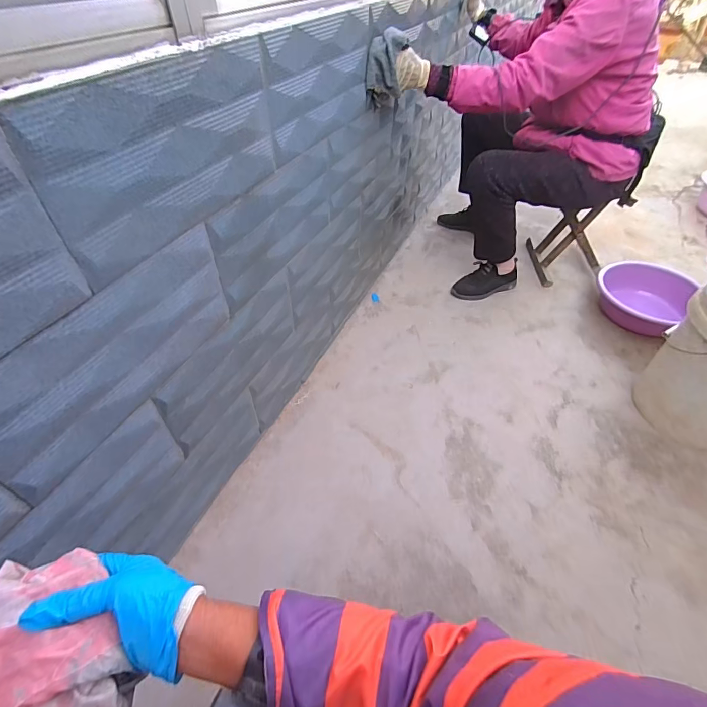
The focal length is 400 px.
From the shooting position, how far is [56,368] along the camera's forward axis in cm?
47.1

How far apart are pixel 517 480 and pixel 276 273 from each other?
0.799 meters

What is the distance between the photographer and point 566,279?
1.724 meters

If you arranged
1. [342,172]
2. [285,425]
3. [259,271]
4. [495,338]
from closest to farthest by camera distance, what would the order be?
[259,271], [342,172], [285,425], [495,338]

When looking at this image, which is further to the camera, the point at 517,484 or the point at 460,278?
the point at 460,278

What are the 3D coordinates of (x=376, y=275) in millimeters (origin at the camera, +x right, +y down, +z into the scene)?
(96, -320, 1628)

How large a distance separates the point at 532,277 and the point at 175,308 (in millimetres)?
1533

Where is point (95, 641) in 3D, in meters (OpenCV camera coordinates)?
(-0.200, 0.224, 0.310)

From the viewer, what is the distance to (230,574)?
0.860 m

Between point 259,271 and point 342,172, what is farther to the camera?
point 342,172

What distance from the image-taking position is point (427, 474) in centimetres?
103.3

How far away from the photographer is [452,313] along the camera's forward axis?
1544 mm

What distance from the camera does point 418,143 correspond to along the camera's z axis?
1.563 m

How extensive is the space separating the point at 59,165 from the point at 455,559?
968 mm

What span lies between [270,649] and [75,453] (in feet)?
1.331

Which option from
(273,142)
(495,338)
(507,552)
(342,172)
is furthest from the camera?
(495,338)

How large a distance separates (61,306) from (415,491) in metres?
0.837

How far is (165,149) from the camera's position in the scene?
50.5 centimetres

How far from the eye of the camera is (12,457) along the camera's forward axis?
463 mm

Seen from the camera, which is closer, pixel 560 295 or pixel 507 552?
pixel 507 552

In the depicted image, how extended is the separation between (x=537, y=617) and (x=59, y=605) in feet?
2.849

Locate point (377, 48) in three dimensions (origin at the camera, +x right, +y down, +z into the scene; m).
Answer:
(0.055, -0.707, 0.924)

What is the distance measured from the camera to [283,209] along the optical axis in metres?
0.810
